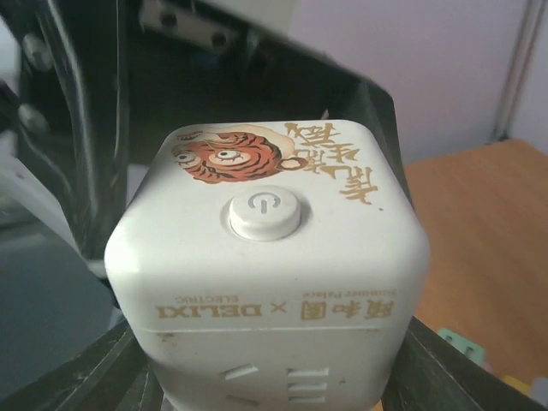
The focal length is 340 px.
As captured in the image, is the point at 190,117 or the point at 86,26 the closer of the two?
the point at 86,26

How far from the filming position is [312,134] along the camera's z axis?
0.084 m

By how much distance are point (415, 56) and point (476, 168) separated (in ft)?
0.839

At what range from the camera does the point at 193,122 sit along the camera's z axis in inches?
5.59

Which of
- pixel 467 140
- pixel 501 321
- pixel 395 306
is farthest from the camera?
pixel 467 140

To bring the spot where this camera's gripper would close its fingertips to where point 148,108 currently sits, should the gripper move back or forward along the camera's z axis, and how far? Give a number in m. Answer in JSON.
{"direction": "forward", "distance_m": 0.038}

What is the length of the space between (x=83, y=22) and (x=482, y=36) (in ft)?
2.513

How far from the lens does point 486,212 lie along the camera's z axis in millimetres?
587

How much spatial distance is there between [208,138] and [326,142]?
29 mm

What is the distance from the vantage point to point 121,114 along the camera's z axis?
0.249 ft

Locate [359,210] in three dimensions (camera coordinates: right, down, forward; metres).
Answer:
(0.016, 0.001, 0.062)

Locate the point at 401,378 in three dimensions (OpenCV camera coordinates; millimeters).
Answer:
(31, 42, 80)

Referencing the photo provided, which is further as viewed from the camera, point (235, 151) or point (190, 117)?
point (190, 117)

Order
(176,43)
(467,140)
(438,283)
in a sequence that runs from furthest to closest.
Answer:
(467,140), (438,283), (176,43)

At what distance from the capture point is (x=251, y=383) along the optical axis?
0.236 feet

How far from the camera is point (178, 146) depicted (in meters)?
0.081

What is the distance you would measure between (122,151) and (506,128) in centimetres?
90.0

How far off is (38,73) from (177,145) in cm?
6.2

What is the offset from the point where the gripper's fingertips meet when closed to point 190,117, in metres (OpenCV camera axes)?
(-0.034, -0.070, 0.045)

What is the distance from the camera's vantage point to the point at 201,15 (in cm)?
12.5

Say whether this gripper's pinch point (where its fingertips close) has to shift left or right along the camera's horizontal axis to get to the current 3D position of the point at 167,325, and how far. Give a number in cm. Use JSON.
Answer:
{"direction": "left", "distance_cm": 2.0}

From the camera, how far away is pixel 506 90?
0.710 m

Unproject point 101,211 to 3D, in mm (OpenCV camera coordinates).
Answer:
(-37, 2, 73)

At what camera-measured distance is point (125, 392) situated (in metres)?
0.070

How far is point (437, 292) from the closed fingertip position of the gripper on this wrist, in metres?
0.473

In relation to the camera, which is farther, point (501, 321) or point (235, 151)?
point (501, 321)

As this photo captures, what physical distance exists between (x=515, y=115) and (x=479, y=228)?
342mm
